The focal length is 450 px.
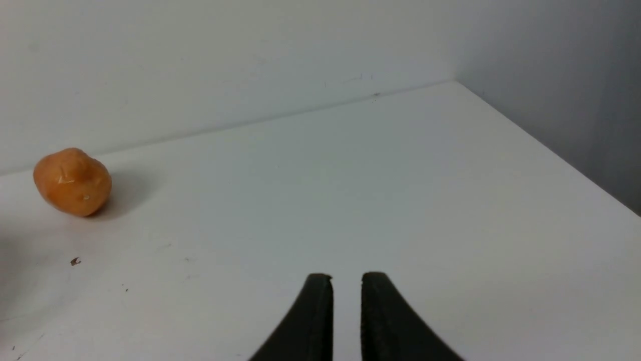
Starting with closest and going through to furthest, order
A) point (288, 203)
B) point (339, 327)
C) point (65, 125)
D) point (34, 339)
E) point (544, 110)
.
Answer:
point (339, 327) < point (34, 339) < point (288, 203) < point (65, 125) < point (544, 110)

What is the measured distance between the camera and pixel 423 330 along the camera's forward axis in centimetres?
8.6

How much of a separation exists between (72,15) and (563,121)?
0.666 meters

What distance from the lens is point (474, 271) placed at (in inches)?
12.96

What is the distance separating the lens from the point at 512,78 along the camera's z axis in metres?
0.635

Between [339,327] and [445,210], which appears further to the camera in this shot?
[445,210]

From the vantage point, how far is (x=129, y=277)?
370 mm

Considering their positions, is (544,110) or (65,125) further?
(544,110)

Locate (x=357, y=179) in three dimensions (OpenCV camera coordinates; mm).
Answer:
(27, -9, 450)

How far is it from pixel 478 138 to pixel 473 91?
176mm

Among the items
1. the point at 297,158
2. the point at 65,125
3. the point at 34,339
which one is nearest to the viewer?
the point at 34,339

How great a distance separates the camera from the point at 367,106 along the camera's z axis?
0.590 meters

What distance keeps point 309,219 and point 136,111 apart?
0.957ft

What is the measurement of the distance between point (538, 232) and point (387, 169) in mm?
156

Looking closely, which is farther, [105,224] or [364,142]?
[364,142]

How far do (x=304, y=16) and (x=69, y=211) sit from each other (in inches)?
12.87

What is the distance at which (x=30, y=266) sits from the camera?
15.71 inches

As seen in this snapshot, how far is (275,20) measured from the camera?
0.529 meters

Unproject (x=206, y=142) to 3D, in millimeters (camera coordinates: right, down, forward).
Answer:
(-153, -57, 561)

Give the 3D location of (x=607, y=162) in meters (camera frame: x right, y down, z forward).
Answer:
(0.459, -0.043, 0.758)

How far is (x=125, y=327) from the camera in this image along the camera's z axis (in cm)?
32.7

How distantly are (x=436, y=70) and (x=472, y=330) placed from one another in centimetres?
40.7

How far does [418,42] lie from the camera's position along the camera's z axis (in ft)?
1.897
